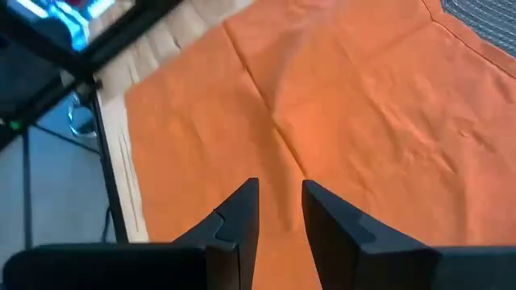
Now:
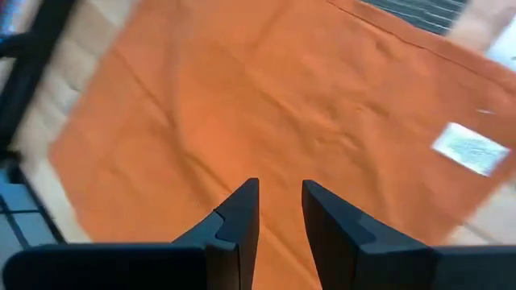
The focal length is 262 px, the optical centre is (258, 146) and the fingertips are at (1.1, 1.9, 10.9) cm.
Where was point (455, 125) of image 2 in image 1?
out of view
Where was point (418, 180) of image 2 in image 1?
[510, 217]
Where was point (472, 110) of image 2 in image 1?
out of view
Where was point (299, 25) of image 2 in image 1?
[421, 51]
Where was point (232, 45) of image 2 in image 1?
[351, 49]
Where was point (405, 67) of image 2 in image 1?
out of view
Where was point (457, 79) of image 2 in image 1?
out of view
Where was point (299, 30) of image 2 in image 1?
[420, 55]
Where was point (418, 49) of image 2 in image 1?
out of view
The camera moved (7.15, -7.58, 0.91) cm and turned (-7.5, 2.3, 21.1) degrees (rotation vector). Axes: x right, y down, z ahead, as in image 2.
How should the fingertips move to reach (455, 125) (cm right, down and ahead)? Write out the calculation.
In image 1: out of view, so can't triangulate
Depth ≈ 20.9 cm
Right of the camera ≈ 16.0 cm
Down from the camera ≈ -1.7 cm
Offset = (right, down, depth) − fingertips = (16.0, -1.7, 20.9) − (1.1, 1.9, 10.9) = (14.9, -3.6, 10.0) cm
Between the fingers? no
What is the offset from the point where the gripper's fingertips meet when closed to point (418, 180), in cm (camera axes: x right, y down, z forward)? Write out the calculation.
In image 1: (510, 217)
Lens distortion: small
Corrected for the turn = (510, 217) rotated by (7.5, -2.3, -21.1) degrees = (492, 91)
Parallax in y = 91 − 180 = -89 px
Pixels from centre = 91 − 146 = -55 px
Depth = (focal length × move down − pixels from centre × move ahead) ÷ parallax = (262 × (-7.58) − (-55) × 0.91) ÷ (-89) = (-1985.96 − (-50.05)) ÷ (-89) = -1935.91 ÷ (-89) = 21.8 cm
Right of the camera = (x − centre x) × depth ÷ focal length = (418 − 258) × 21.8 ÷ 262 = 13.3 cm
Down from the camera = (y − centre y) × depth ÷ focal length = (180 − 146) × 21.8 ÷ 262 = 2.8 cm
Offset = (right, down, depth) − fingertips = (13.3, 2.8, 21.8) − (1.1, 1.9, 10.9) = (12.2, 0.9, 10.9) cm
Between the fingers? no
